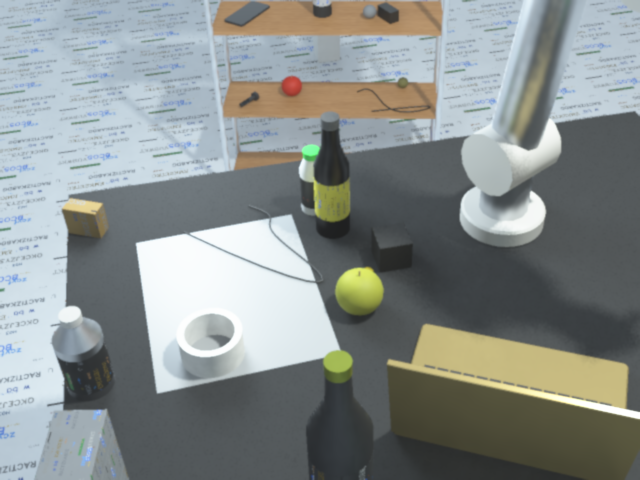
From where the picture was taken, the box @ (85, 218) is about 1.48 m away.
distance from the box @ (85, 218) to the spot at pixel (537, 189) is roughly 0.81 m
Looking at the bottle @ (339, 427) and the spot at pixel (537, 189), the camera sits closer to the bottle @ (339, 427).
Measured from the camera, the spot at pixel (231, 329) is 1.29 m away.
The vector from the spot at pixel (191, 232) to the bottle @ (339, 427) has a length of 0.67 m.
Relative to the camera, the spot at pixel (36, 443) sits at a depth of 2.27 m.
In camera coordinates, the spot at pixel (191, 232) has a depth of 1.51 m.
Comparing the spot at pixel (582, 115) and the spot at pixel (525, 53), the smaller distance from the camera belongs to the spot at pixel (525, 53).
